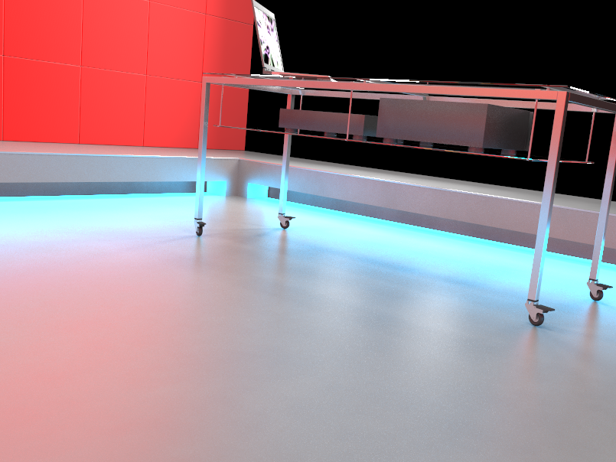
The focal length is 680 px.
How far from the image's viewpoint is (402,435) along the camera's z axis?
3.88ft

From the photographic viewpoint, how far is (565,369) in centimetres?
160

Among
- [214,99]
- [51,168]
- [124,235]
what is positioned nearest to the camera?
[124,235]

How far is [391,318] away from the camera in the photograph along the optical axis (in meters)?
1.92

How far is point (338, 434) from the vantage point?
1169 millimetres

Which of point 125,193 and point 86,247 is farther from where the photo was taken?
point 125,193

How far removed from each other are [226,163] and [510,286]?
2432 millimetres

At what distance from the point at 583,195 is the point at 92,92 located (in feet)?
10.3

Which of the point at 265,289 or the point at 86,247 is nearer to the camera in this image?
the point at 265,289

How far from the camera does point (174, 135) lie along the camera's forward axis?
16.7ft

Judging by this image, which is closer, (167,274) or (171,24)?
(167,274)

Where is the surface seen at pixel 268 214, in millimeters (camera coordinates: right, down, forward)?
(-218, -92, 3813)

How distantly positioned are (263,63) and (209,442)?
1.86 metres

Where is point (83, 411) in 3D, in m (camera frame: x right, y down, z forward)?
(-0.39, 0.31, 1.18)

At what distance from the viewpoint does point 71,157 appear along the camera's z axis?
3.63 m

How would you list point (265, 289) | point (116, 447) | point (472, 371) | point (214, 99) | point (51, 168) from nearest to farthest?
point (116, 447), point (472, 371), point (265, 289), point (51, 168), point (214, 99)

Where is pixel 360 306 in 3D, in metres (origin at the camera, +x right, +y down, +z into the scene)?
(0.16, 0.23, 2.02)

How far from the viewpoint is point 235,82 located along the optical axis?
8.98ft

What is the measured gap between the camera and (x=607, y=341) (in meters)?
1.87

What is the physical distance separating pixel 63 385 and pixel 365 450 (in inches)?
22.8

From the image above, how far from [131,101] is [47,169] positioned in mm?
1359

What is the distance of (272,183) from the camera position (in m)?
4.34

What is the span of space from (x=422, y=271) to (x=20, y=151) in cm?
211
